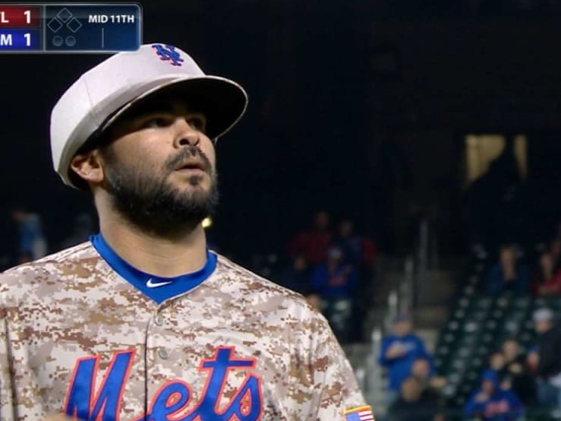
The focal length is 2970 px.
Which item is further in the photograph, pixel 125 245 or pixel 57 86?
pixel 57 86

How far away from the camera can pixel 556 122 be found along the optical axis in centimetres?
1303

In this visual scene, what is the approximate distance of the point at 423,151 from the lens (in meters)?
12.8

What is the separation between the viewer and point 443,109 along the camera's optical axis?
12.9 m

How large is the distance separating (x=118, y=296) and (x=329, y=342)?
28 cm

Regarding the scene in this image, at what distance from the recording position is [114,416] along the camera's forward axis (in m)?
3.62

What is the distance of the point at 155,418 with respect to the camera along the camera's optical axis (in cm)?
364

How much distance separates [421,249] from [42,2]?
3549 mm

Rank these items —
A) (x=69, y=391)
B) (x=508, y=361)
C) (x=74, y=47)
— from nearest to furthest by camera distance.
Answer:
(x=69, y=391) → (x=74, y=47) → (x=508, y=361)

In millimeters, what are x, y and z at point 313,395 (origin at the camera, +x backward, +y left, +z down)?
(-3767, -42, 234)

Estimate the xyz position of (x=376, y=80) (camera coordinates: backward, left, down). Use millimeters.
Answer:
(-12910, -416, -562)

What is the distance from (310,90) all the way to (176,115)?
8.89 metres

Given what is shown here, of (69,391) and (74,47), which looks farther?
(74,47)

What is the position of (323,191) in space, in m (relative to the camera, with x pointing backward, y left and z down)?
(-12.77, -0.19, -0.08)

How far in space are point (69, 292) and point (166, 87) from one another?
288 millimetres

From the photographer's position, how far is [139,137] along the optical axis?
383 cm

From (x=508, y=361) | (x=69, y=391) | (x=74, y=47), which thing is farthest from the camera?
(x=508, y=361)

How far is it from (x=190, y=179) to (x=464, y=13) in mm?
8789

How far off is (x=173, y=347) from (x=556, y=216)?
969 centimetres

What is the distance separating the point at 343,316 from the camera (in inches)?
497

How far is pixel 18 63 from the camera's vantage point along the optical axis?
12850 millimetres

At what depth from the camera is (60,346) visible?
3654 millimetres
